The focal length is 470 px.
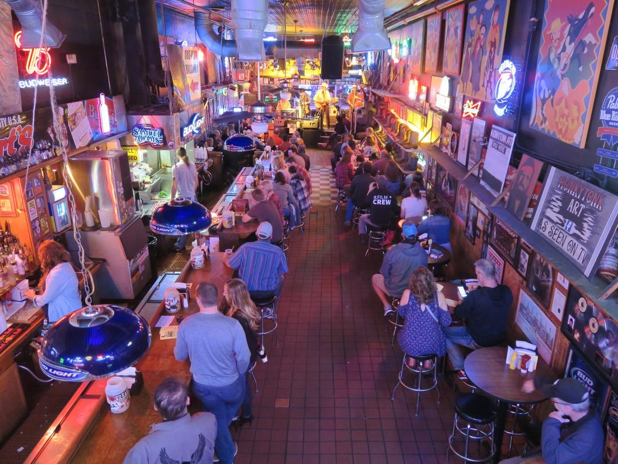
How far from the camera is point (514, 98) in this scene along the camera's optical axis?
196 inches

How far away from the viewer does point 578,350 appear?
11.9 ft

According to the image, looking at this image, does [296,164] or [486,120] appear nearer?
[486,120]

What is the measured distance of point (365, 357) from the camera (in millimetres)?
5810

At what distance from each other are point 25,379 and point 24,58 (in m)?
3.71

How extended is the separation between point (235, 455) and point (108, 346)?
2.51 m

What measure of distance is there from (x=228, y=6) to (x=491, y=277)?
8065mm

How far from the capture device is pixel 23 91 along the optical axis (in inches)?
223

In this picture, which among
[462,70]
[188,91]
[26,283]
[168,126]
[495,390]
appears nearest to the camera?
[495,390]

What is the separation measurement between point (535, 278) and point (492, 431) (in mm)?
1460

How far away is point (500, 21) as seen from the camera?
5.31 metres

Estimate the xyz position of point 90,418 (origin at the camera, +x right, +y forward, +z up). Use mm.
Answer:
(-1569, 3428, -1342)

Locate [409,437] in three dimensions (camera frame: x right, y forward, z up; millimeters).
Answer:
(985, 4579, -2014)

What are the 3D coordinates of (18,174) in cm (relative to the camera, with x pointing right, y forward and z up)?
(-329, 543, 65)

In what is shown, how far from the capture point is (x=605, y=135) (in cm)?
336

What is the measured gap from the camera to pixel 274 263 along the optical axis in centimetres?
553

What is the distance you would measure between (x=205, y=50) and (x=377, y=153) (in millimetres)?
5507

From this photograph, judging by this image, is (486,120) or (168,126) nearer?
(486,120)

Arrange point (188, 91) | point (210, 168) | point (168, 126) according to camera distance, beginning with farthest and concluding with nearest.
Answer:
point (210, 168), point (188, 91), point (168, 126)

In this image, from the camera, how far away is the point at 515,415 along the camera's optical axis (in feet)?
14.7

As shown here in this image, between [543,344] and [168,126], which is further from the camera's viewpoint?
[168,126]

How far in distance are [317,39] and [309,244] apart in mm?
15275

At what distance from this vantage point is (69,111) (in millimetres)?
6567
